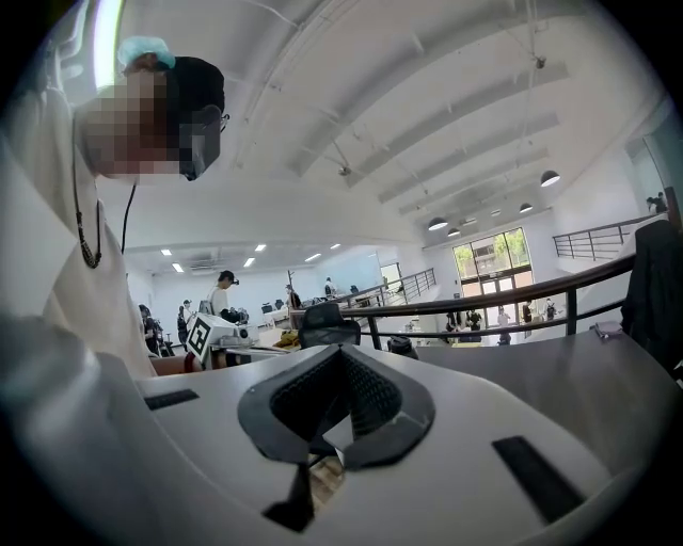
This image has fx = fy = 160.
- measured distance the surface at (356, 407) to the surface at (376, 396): 21 mm
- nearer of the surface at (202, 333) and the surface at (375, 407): the surface at (375, 407)
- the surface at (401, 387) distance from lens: 64 mm
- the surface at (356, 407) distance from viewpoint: 82 mm
